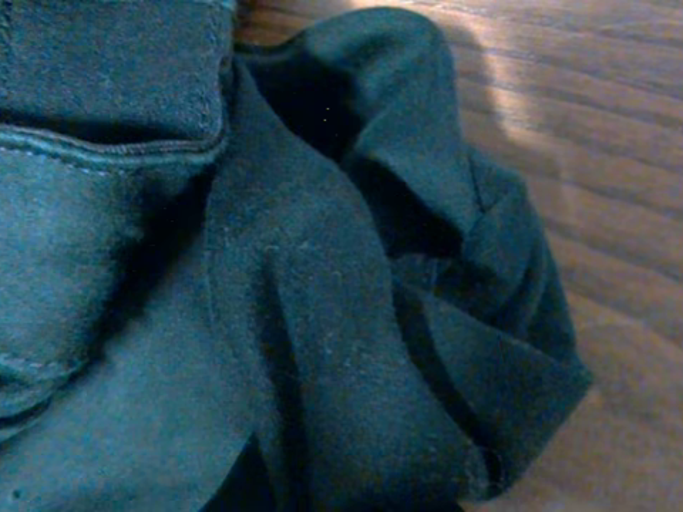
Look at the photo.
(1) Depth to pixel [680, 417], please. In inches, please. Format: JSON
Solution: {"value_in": 4.1}
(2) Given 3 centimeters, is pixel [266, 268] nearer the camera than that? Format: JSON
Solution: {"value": false}
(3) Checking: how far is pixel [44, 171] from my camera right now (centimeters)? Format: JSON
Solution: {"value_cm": 6.5}
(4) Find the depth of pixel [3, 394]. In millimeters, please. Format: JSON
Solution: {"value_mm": 82}
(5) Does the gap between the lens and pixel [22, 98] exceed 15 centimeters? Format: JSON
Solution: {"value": false}
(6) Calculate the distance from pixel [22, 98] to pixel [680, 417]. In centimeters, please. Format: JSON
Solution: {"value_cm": 14.2}
